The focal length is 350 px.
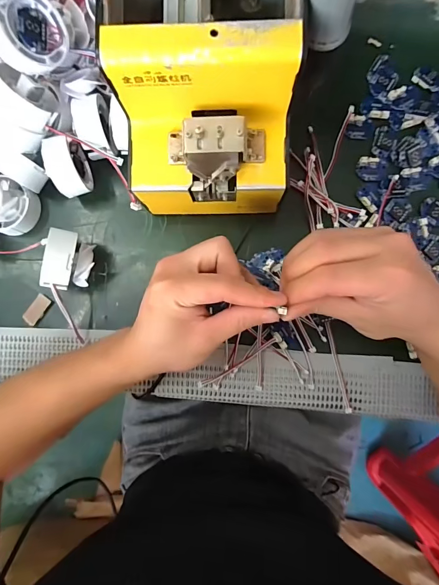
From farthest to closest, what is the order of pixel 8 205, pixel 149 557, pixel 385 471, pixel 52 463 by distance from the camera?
pixel 52 463, pixel 385 471, pixel 149 557, pixel 8 205

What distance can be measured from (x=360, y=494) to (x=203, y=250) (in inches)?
45.00

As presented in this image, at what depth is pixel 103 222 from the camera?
0.349 m

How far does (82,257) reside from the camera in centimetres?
31.5

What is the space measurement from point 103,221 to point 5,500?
117.5 cm

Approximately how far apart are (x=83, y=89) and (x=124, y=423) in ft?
1.468

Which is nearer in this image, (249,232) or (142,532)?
(249,232)

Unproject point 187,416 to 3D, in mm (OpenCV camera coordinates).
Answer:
(-45, 173, 482)

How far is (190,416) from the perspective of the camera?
0.482 m

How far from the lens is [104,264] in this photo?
13.63 inches

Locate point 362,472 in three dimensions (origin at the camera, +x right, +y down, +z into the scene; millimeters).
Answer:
(442, 559, 1072)

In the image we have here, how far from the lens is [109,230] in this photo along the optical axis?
13.67 inches

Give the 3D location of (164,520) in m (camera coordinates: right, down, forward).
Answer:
(-0.068, 0.284, 0.429)

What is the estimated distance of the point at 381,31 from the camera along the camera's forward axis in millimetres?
342

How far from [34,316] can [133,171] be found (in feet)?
0.594

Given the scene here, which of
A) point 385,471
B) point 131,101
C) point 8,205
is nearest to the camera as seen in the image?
point 131,101

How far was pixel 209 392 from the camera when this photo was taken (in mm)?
331

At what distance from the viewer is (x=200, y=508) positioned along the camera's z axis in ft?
1.462

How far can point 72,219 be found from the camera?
352 mm

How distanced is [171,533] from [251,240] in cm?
37.0

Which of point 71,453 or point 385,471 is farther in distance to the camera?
point 71,453

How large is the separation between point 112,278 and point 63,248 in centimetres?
6.3
